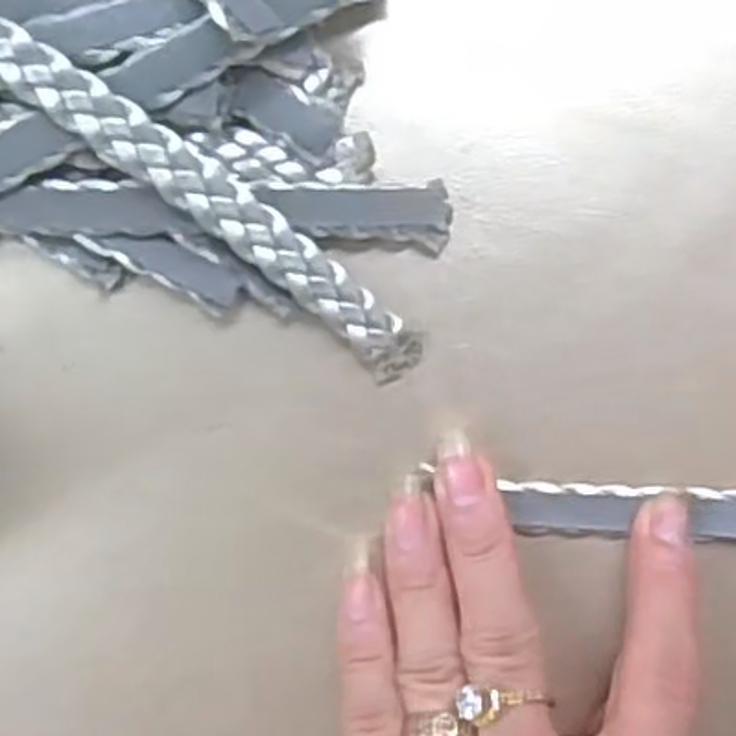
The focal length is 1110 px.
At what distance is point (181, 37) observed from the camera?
241 mm

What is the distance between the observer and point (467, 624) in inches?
9.99

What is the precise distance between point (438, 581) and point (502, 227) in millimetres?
84

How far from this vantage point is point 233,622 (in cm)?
27.6

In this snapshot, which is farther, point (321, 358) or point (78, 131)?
point (321, 358)

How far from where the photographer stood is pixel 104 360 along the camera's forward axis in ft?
0.89

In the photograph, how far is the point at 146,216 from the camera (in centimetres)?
25.7

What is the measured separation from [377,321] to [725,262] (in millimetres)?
83

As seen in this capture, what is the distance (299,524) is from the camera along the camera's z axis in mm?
272

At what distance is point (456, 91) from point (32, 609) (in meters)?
0.16

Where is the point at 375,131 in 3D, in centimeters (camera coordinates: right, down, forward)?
(0.2, -5.6, 26.0)

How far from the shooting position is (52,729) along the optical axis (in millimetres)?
280

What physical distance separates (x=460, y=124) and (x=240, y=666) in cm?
14.1

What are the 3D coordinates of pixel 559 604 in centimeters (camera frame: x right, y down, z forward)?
(4.6, 5.6, 26.9)

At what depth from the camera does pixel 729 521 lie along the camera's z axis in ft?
0.85

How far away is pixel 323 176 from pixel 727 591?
138mm

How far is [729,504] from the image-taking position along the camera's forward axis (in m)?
0.26

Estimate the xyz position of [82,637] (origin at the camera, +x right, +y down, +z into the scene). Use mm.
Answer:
(-69, 65, 277)

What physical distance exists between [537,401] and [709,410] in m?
0.04
